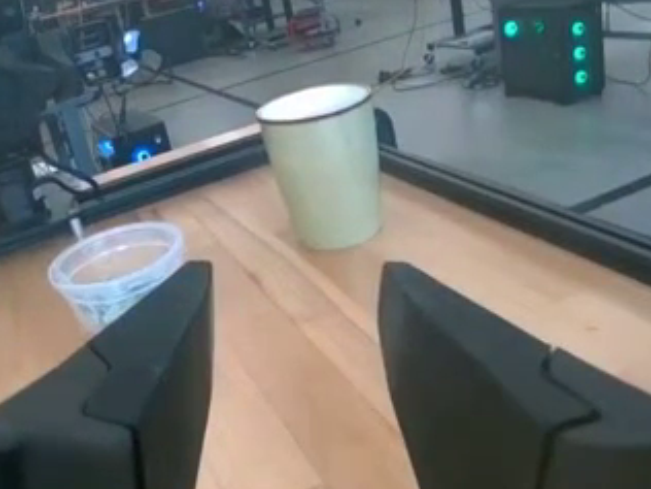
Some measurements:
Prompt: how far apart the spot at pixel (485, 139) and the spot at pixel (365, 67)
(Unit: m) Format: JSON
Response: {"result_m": 1.26}

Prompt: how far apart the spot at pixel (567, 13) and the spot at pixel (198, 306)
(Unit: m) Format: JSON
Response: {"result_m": 3.70}

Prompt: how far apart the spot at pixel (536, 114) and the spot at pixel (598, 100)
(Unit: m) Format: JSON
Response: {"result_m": 0.31}

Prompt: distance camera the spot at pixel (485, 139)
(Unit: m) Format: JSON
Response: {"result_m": 3.29}

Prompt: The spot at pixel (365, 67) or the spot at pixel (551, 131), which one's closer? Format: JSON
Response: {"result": "spot at pixel (551, 131)"}

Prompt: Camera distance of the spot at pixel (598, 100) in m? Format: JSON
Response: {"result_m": 3.50}

